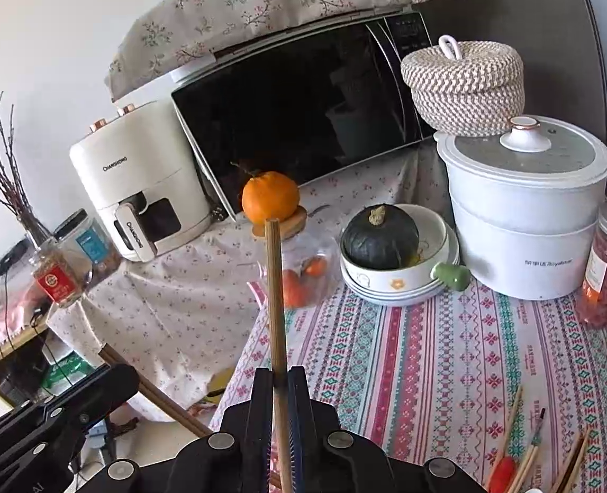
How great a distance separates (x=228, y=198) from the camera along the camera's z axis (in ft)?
1.736

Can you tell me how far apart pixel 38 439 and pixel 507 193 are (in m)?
0.393

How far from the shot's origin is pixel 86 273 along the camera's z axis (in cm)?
60.2

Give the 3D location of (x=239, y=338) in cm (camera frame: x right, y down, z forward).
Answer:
(-14.5, 20.7, 70.8)

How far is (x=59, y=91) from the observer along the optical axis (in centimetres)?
59.3

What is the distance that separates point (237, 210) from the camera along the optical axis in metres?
0.542

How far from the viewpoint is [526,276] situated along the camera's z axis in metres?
0.315

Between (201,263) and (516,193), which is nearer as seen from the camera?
(516,193)

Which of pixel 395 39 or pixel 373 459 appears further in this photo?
pixel 395 39

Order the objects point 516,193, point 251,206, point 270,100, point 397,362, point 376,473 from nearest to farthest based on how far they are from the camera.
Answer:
point 376,473 → point 516,193 → point 397,362 → point 251,206 → point 270,100

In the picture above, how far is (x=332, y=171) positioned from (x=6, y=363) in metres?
1.039

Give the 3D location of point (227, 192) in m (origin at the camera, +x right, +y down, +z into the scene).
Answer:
(-0.124, -0.091, 0.525)

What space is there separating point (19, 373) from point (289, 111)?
1021mm

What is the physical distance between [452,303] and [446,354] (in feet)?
0.258

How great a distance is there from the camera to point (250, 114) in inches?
18.73

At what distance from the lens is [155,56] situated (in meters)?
0.363

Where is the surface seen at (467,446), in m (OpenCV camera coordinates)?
(0.163, 0.184, 0.241)

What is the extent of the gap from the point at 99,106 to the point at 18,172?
12.02 inches

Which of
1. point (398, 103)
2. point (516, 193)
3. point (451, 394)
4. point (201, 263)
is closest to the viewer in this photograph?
point (516, 193)

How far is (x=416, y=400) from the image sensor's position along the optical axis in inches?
11.99

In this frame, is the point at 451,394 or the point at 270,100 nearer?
the point at 451,394

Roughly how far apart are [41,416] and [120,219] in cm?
44.9

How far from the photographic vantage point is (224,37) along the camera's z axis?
0.384 metres
